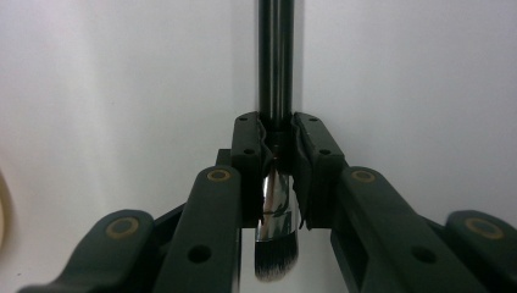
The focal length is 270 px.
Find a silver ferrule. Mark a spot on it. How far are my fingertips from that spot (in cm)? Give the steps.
Where the fingertips would meet: pixel (270, 135), depth ≈ 10.8 cm
Silver ferrule: pixel (278, 221), depth ≈ 9.7 cm
Forward = object depth - fingertip depth = 9.7 - 10.8 = -1.1 cm
Right of the fingertips ≈ 0.3 cm
Down from the fingertips ≈ 3.2 cm
Distance = √(forward² + right² + down²) = √((-1.1)² + 0.3² + 3.2²) = 3.4 cm
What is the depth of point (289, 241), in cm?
10.0
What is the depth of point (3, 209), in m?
0.12
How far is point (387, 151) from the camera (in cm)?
10.5
